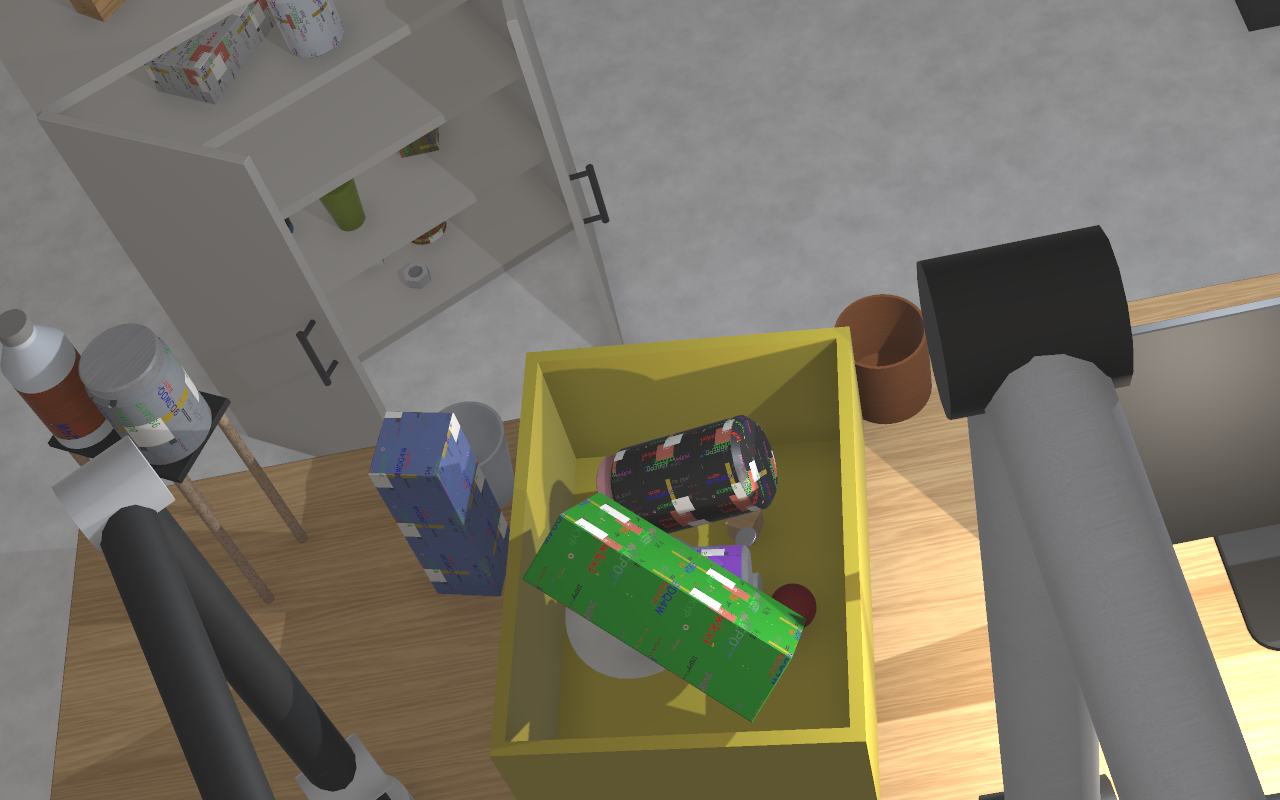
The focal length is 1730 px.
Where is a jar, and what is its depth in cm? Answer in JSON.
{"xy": [693, 475], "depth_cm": 150.8}
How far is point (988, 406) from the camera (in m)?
0.904
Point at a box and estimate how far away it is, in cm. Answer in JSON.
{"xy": [667, 602], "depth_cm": 130.5}
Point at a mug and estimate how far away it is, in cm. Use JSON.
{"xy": [885, 343], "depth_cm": 172.8}
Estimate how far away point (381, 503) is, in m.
1.752
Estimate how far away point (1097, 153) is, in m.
2.747
